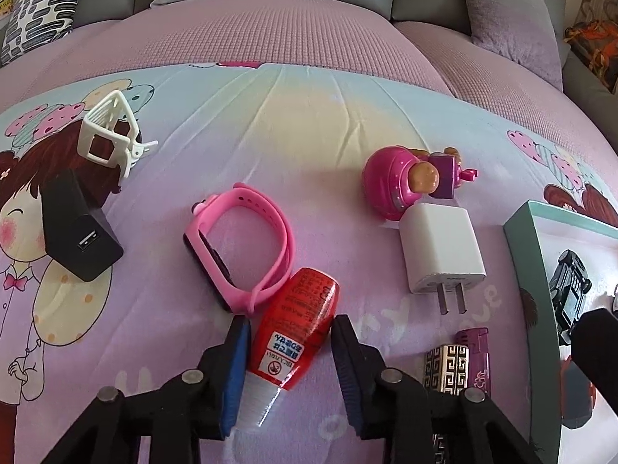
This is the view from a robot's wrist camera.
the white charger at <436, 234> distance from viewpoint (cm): 13
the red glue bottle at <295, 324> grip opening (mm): 25
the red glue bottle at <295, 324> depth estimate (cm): 11
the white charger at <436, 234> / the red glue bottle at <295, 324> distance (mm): 83
